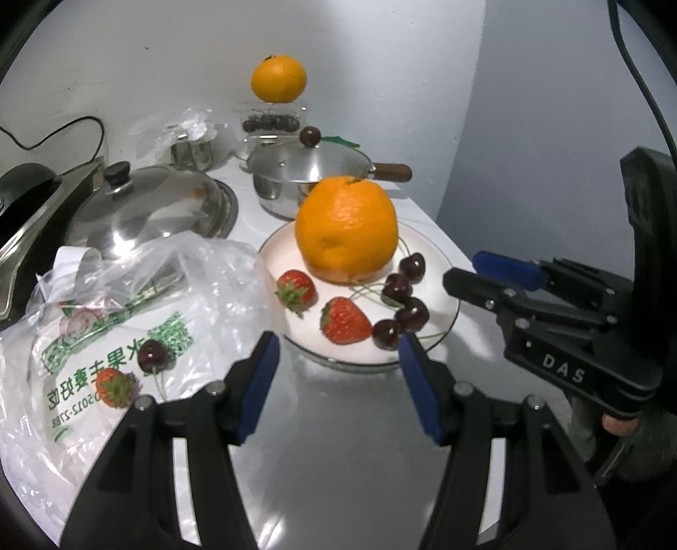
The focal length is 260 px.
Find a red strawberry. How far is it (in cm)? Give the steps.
Pixel: (344, 323)
Edges: (328, 339), (359, 308)
Size in pixels = sqrt((359 - 328)^2 + (339 - 308)^2) = 44 px
Actual size: about 3.2 cm
Depth = focal length * actual size / size in pixels = 260 * 3.2 / 44 = 18.9 cm
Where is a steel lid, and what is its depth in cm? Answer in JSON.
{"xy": [149, 203], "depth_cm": 23.7}
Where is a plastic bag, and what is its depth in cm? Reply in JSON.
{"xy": [207, 283], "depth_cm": 17.3}
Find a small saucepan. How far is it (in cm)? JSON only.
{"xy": [285, 170], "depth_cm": 27.8}
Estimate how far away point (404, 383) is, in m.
0.185
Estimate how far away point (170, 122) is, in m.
0.344
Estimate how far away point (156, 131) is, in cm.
40.3
